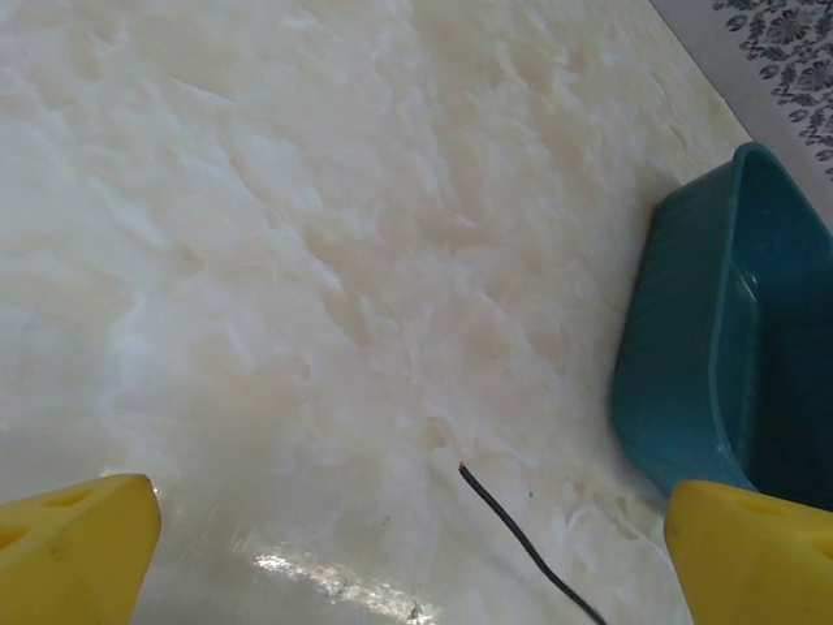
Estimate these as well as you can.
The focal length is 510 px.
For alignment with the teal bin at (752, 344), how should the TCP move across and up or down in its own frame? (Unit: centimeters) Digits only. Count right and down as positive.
(26.6, 12.1)
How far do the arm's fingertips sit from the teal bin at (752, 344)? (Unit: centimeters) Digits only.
40.3
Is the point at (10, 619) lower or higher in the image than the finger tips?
lower
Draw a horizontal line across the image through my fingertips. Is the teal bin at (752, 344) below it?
no
